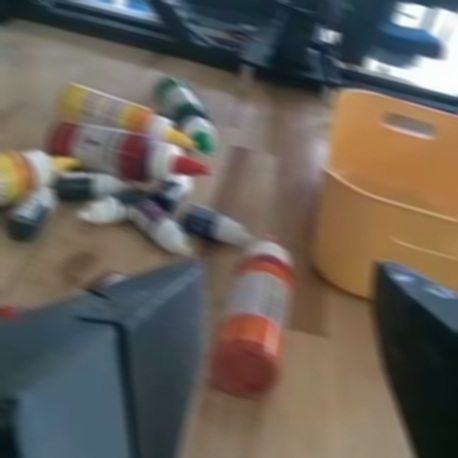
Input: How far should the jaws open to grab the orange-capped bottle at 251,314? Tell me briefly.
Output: The orange-capped bottle at 251,314 has a width of 3.1 cm.
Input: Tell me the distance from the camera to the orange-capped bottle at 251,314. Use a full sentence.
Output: From where the picture was taken, the orange-capped bottle at 251,314 is about 27.4 cm away.
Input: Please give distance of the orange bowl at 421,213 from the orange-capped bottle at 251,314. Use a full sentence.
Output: In the real scene, the orange bowl at 421,213 and the orange-capped bottle at 251,314 are separated by 10.9 cm, point to point.
